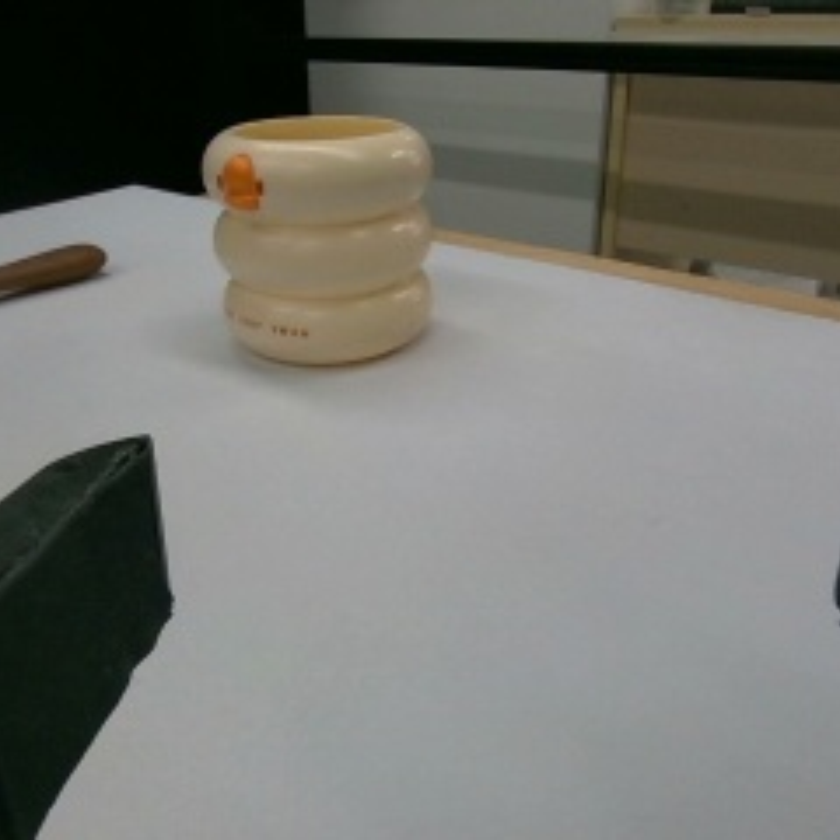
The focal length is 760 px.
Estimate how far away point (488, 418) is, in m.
0.310
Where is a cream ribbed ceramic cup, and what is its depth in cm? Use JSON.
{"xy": [316, 180], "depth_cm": 30.9}
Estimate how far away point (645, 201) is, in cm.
148.6
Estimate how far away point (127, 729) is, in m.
0.177
